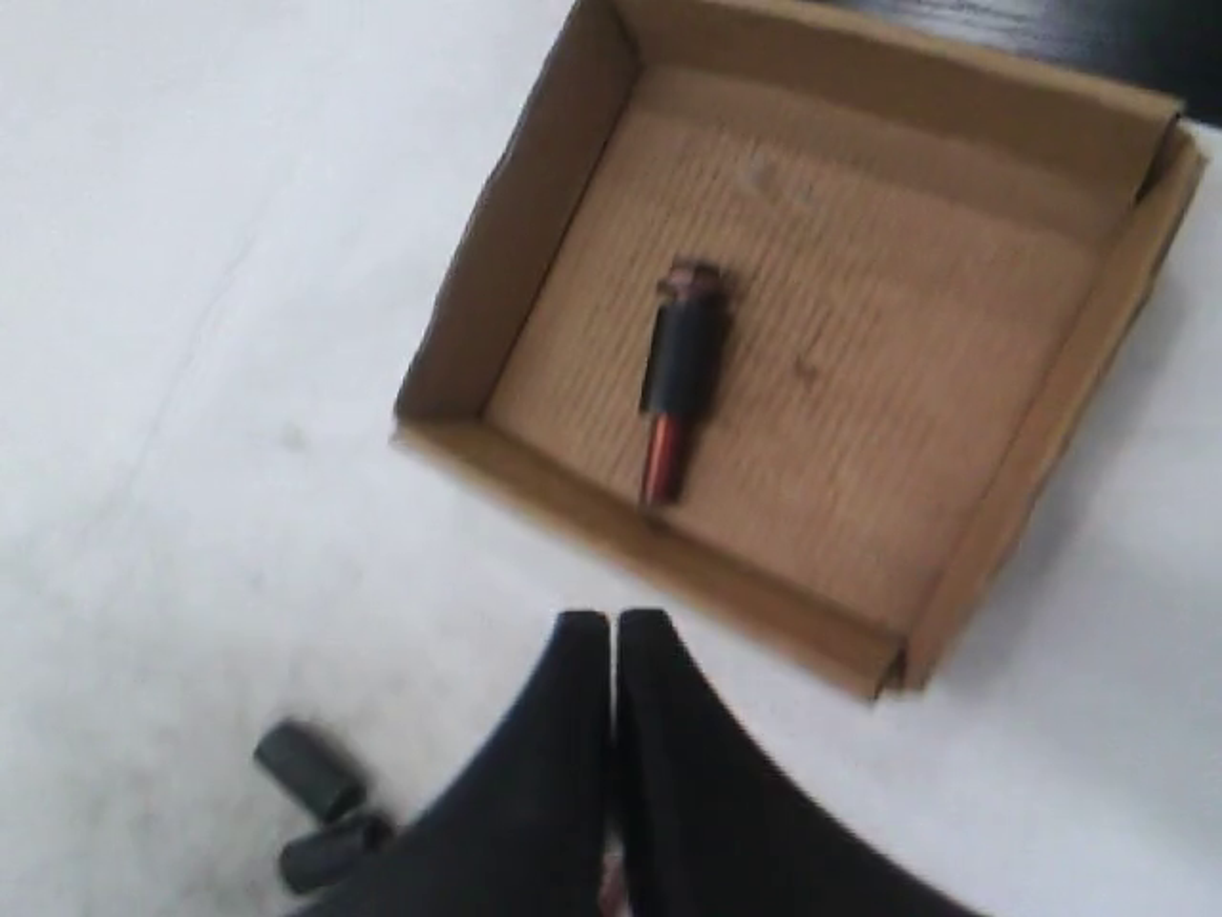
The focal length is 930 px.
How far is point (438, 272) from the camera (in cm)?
32.2
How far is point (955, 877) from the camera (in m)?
0.24
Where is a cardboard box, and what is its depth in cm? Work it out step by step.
Pixel: (940, 220)
Edge pixels: (518, 128), (1071, 427)
Size in pixels = √((1071 - 518)² + (427 - 128)²) = 629 px
Physical size ≈ 16.8 cm
Depth = focal length × physical size / size in pixels = 930 × 16.8 / 629 = 24.8 cm
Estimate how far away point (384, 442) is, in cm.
32.2
